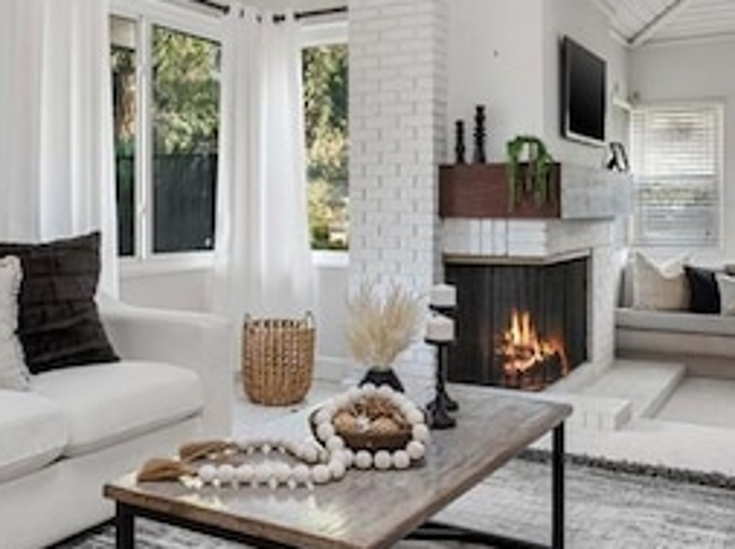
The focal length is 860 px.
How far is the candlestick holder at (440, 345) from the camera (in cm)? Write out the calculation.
Endpoints: (443, 309), (442, 429)
Actual size ≈ 31.6 cm
Size in pixels = √((443 - 442)² + (429 - 309)²) = 120 px
Depth = focal length × actual size / size in pixels = 860 × 31.6 / 120 = 226.5 cm
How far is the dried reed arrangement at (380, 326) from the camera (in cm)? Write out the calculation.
Endpoints: (382, 282), (382, 370)
Actual size ≈ 22.9 cm
Size in pixels = 370 - 282 = 88 px
Depth = focal length × actual size / size in pixels = 860 × 22.9 / 88 = 223.8 cm
